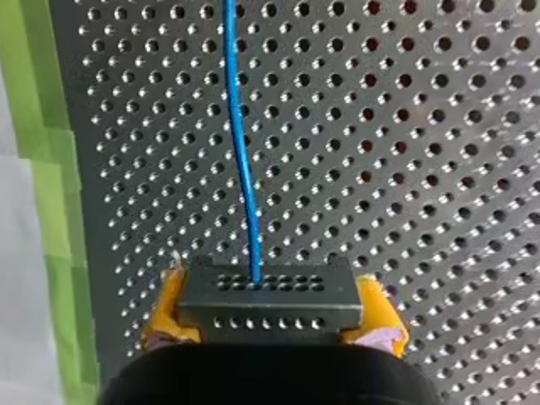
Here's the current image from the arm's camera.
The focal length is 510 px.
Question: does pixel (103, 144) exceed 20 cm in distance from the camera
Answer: Yes

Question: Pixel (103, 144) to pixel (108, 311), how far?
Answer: Roughly 14.5 cm

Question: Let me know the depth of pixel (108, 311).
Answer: Roughly 42.5 cm

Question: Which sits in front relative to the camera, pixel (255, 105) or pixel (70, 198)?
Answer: Pixel (255, 105)

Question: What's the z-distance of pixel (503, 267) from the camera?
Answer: Roughly 32.3 cm

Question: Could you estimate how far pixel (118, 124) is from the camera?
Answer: Roughly 36.2 cm

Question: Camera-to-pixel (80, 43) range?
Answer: Roughly 34.9 cm

